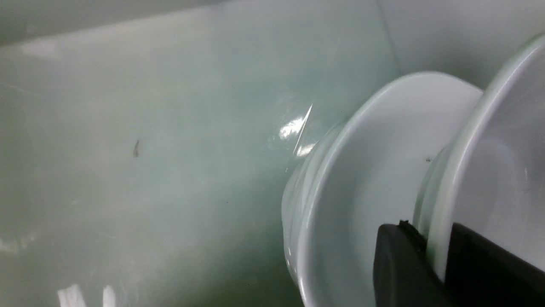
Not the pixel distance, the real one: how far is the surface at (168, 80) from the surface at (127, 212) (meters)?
approx. 0.104 m
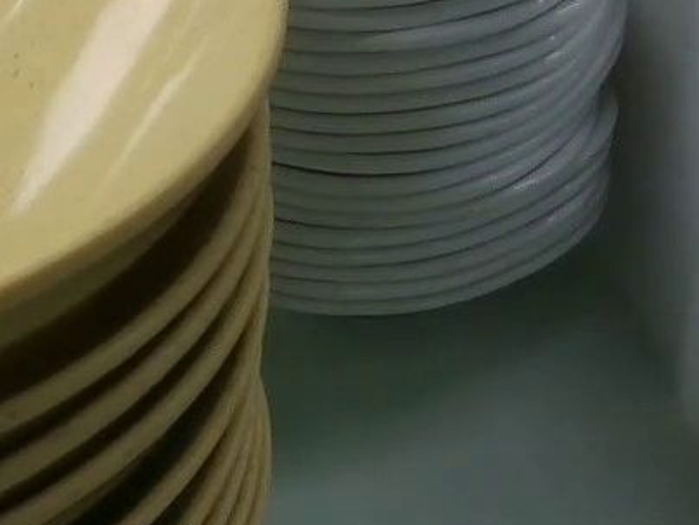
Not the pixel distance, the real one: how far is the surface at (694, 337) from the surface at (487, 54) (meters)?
approx. 0.100 m
